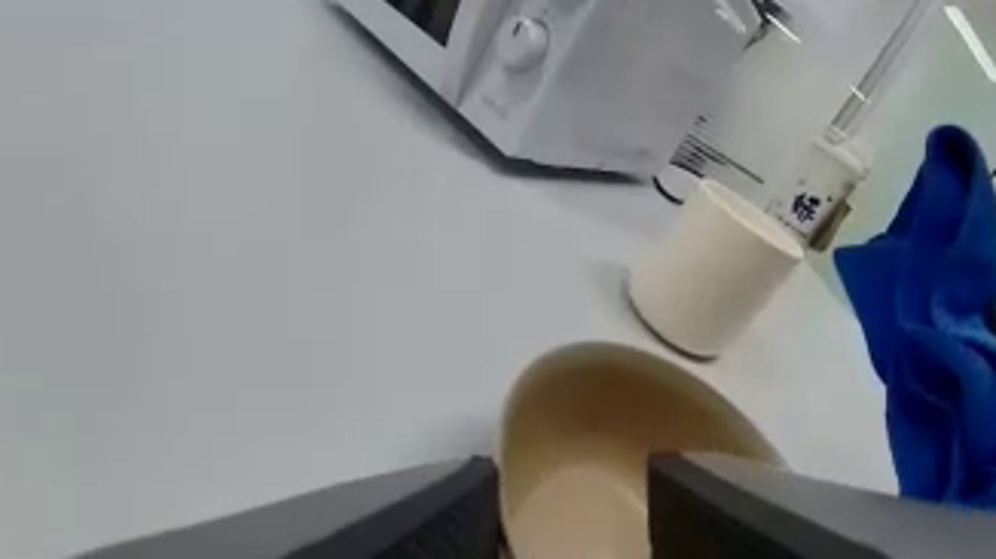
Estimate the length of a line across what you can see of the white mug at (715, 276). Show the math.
Actual size ≈ 7.2 cm
Endpoints: (665, 236), (758, 310)
Size in pixels = √((758 − 665)² + (310 − 236)²) = 119 px
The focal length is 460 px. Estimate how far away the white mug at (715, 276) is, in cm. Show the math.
Distance from the camera = focal length × actual size ÷ size in pixels = 460 × 7.2 ÷ 119 = 27.8 cm
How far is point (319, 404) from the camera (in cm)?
14.0
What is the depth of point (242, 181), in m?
0.211
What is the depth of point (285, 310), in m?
0.165
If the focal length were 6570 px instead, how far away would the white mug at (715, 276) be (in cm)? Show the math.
Distance from the camera = focal length × actual size ÷ size in pixels = 6570 × 7.2 ÷ 119 = 397.5 cm
